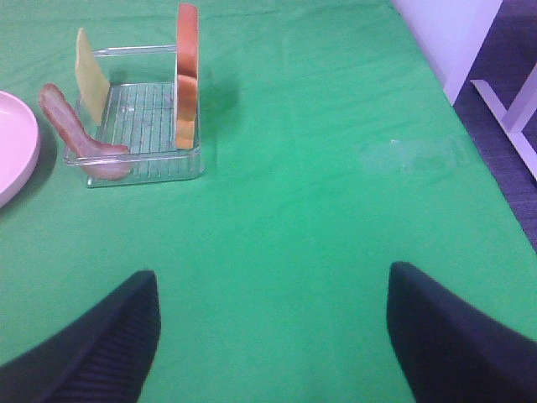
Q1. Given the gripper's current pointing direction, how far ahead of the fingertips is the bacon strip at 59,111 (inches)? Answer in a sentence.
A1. The forward offset of the bacon strip at 59,111 from the gripper's fingertips along the gripper's pointing direction is 12.1 inches.

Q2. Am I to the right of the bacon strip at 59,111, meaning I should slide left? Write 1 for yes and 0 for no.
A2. 1

